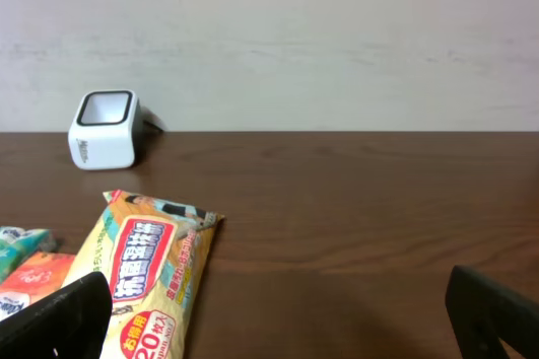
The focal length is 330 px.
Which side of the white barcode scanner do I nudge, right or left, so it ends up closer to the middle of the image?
left

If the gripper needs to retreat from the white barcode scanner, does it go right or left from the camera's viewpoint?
right

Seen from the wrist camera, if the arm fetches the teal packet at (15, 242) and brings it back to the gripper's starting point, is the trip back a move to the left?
no

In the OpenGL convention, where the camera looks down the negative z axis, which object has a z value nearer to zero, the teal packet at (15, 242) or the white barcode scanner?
the teal packet

